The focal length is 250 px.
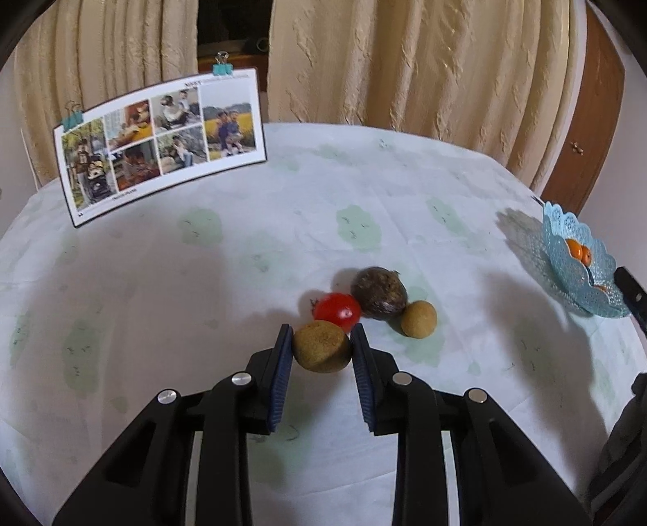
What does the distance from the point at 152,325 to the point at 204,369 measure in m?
0.05

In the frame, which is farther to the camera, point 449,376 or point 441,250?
point 441,250

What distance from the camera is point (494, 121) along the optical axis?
632 millimetres

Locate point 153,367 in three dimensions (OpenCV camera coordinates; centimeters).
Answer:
(-10.8, 6.6, 12.4)

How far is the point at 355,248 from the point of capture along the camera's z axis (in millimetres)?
220

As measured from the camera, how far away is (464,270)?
0.21 metres

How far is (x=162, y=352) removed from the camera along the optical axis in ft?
0.43

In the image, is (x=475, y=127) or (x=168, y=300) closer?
(x=168, y=300)

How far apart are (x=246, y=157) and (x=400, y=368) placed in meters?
0.31

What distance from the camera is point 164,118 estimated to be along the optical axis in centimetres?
22.6

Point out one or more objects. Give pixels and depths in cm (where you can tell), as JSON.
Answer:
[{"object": "brown kiwi-like fruit", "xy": [321, 345], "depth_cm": 10.5}, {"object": "dark brown round fruit", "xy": [378, 293], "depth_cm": 15.4}, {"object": "small tan fruit", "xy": [419, 319], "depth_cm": 15.1}, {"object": "wooden door", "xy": [586, 132]}, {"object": "red tomato", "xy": [338, 310], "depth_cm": 14.6}, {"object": "photo calendar card", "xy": [161, 144], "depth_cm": 23.9}]

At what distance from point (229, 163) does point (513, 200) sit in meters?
0.48

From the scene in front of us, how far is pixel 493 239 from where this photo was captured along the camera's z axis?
0.26 meters

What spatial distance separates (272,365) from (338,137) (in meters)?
0.41

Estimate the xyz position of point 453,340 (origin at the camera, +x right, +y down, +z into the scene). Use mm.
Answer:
(95, 56, 161)

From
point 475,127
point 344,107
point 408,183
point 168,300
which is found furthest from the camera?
point 475,127

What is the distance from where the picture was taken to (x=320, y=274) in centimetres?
19.5

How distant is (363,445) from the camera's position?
0.11m
